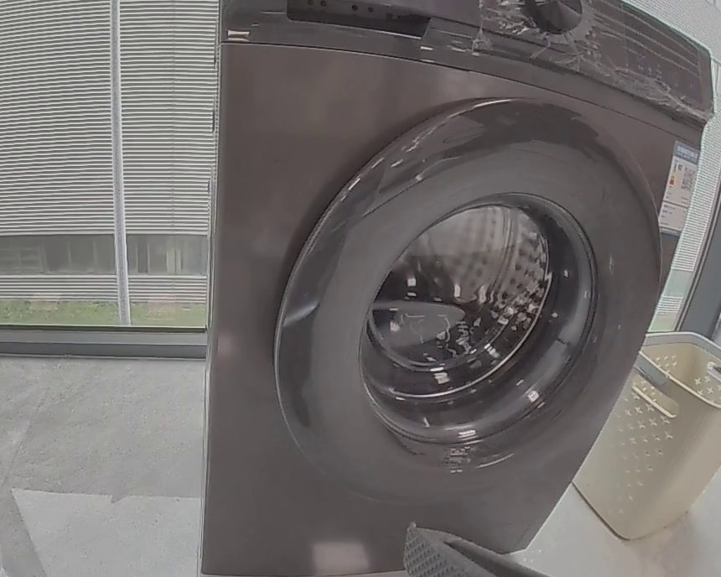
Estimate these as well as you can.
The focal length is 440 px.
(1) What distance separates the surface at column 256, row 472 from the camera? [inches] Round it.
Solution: 19
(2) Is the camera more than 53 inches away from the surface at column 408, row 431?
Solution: No
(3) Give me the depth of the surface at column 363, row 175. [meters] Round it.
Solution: 0.39
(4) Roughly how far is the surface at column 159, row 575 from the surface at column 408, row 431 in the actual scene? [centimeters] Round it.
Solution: 44
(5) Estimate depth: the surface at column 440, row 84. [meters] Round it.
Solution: 0.38
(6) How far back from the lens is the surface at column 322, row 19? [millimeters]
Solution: 331
